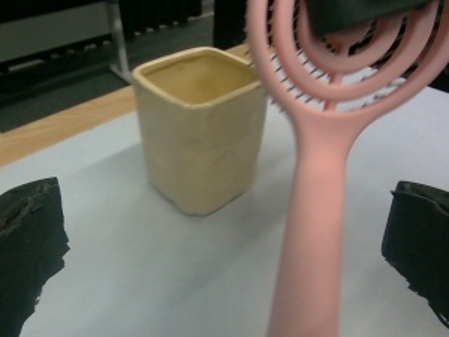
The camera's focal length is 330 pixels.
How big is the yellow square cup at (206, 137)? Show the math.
Physical size ≈ 13.5 cm
Opposite edges: (192, 48), (219, 209)
Size in pixels = √((219 - 192)² + (209 - 48)²) = 163 px
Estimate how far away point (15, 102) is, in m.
1.646
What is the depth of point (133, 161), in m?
0.335
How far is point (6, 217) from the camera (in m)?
0.068
